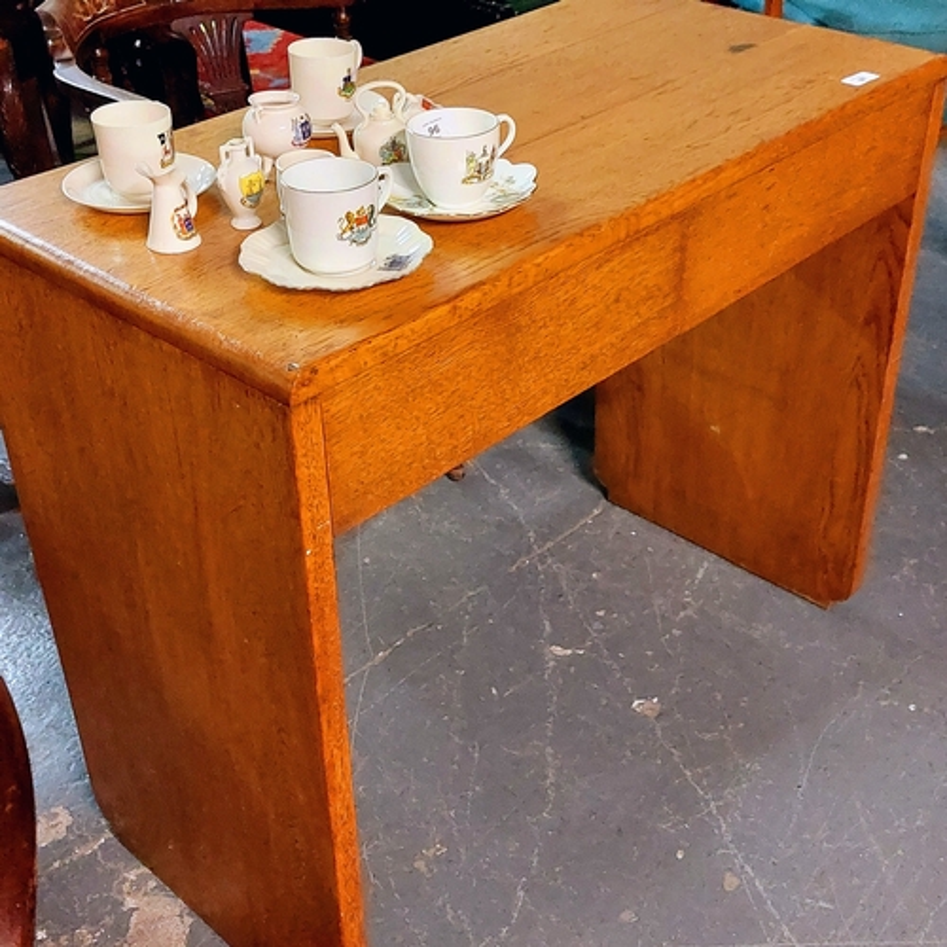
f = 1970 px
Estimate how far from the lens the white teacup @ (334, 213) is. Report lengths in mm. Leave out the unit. 1424
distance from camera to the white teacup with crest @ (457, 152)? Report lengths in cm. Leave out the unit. 153.2
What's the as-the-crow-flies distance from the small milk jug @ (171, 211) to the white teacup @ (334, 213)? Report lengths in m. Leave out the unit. 0.155
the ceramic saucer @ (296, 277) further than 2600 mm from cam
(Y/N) N
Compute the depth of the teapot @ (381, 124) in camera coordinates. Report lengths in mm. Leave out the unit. 1635
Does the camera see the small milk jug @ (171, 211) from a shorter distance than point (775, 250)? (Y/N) Y
